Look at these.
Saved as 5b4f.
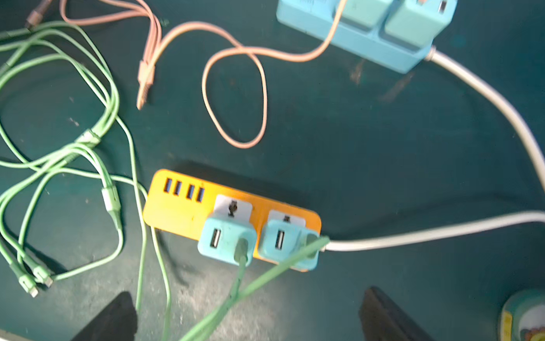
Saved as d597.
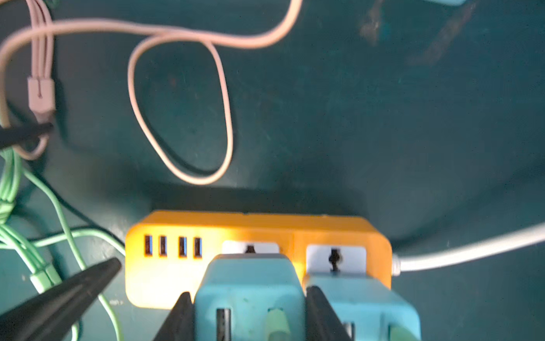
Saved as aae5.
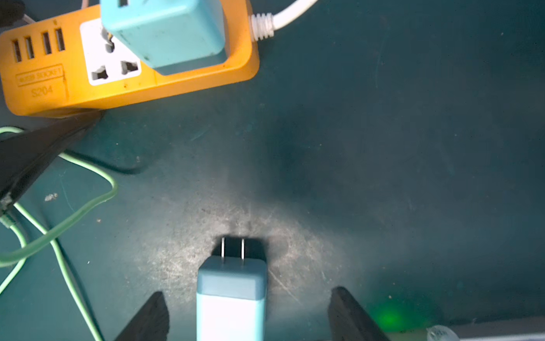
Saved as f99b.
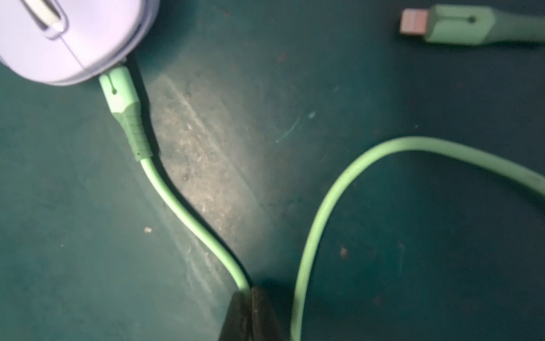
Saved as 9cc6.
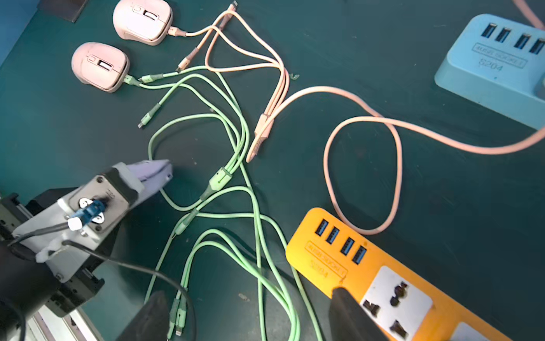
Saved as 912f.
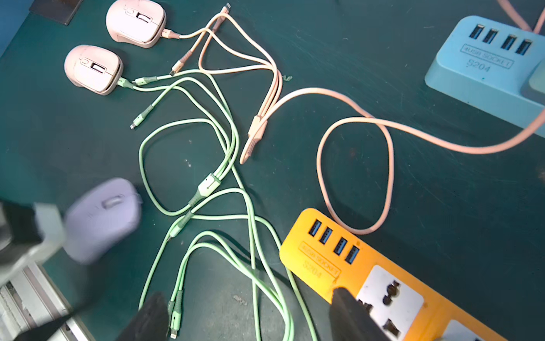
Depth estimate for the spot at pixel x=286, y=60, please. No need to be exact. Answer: 300 millimeters
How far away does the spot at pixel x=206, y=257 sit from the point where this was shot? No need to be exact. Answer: 263 millimeters
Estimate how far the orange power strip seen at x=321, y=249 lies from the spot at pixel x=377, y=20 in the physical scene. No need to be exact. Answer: 230 millimeters
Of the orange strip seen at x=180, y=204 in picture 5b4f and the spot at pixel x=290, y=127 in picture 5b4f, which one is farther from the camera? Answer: The spot at pixel x=290, y=127 in picture 5b4f
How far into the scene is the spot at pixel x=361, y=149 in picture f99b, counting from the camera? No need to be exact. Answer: 89 millimeters
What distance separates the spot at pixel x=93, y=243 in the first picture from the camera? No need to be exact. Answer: 249 millimeters
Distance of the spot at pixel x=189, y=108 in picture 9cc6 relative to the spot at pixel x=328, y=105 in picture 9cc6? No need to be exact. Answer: 166 millimeters
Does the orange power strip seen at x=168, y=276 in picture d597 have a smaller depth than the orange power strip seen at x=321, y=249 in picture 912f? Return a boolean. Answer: True
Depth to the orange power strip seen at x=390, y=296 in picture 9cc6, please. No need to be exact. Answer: 198 millimeters
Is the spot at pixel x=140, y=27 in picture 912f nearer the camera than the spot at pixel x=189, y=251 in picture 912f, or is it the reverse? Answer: The spot at pixel x=189, y=251 in picture 912f
